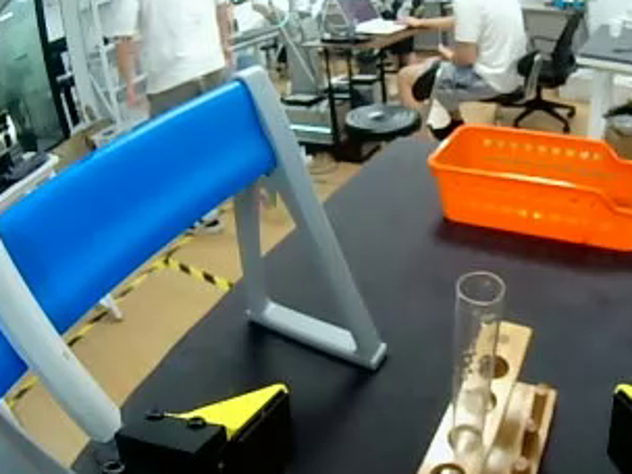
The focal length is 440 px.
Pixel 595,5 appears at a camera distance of 364 cm.
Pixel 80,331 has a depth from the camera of 181 cm.
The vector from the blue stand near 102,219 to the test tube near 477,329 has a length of 20 cm.
